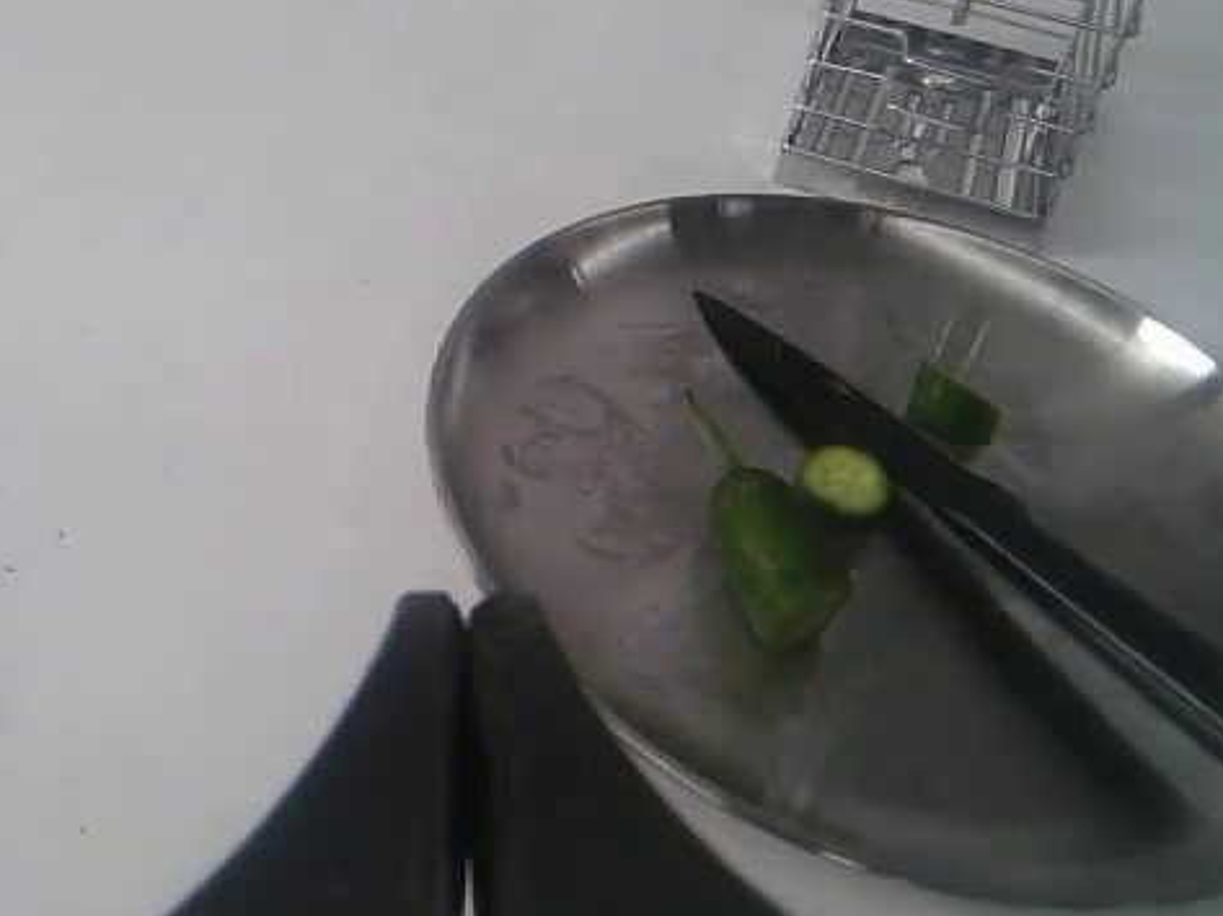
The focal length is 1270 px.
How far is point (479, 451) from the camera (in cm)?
34.8
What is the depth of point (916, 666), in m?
0.31
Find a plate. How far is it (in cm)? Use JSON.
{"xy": [945, 746], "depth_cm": 29.1}
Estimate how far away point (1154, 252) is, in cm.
48.4
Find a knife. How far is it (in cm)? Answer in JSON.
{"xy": [1213, 699], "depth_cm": 29.6}
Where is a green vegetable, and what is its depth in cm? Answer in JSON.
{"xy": [789, 583], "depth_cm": 31.4}
